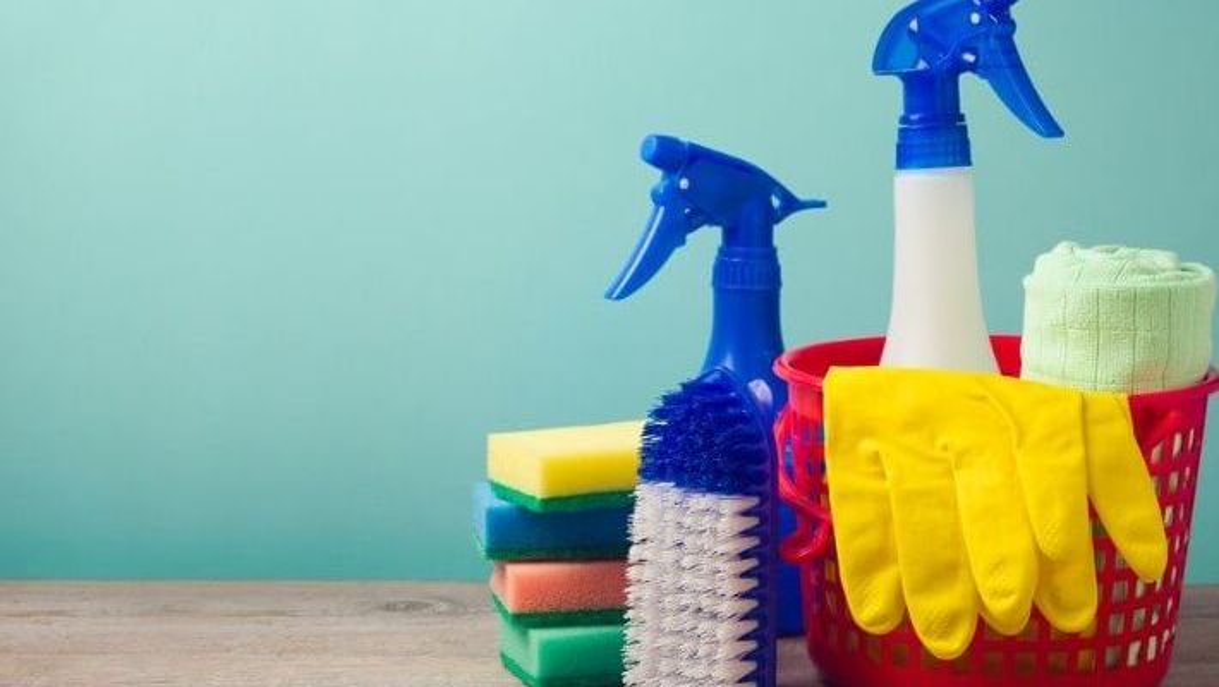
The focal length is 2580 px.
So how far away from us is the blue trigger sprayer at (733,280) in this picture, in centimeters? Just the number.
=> 135.8
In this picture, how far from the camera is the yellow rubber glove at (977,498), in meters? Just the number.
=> 1.188
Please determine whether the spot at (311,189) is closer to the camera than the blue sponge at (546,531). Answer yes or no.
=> no
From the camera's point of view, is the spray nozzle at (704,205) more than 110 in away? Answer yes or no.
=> no
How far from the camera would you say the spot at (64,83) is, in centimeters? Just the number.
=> 157.1
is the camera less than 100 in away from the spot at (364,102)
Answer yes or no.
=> yes
